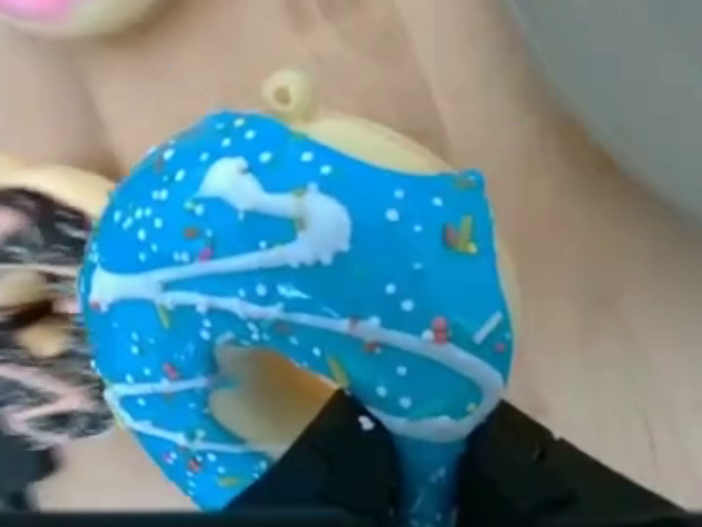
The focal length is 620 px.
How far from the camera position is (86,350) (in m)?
0.166

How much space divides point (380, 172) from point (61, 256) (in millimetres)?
115

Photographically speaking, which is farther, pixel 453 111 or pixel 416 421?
pixel 453 111

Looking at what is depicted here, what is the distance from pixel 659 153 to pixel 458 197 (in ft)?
0.226

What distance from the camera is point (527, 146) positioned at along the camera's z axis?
0.147 meters

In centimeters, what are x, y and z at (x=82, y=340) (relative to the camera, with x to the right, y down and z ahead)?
(-7.3, 2.1, 16.6)

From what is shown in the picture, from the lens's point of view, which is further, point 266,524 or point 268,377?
point 268,377

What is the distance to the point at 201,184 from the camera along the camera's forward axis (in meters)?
0.083

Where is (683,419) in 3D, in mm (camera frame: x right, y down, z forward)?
(79, 37, 146)

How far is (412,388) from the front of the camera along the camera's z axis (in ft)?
0.251

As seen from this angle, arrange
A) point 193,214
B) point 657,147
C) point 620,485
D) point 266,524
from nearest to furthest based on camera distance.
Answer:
1. point 266,524
2. point 620,485
3. point 193,214
4. point 657,147

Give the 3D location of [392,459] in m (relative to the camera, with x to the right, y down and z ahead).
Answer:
(0.005, 0.024, 0.075)

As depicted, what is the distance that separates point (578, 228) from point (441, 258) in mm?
83

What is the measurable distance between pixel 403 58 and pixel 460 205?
87mm

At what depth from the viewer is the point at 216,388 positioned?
0.096m

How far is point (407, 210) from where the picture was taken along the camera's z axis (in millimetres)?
75

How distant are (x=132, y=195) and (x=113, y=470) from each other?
15.0 centimetres

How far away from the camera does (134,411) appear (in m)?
0.103

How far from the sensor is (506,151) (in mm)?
148

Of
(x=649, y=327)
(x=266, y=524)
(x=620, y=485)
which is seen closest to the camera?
(x=266, y=524)

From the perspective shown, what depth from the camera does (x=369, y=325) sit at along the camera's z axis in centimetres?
7.7

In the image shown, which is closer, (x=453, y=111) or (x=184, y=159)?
(x=184, y=159)

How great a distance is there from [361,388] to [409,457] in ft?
0.035
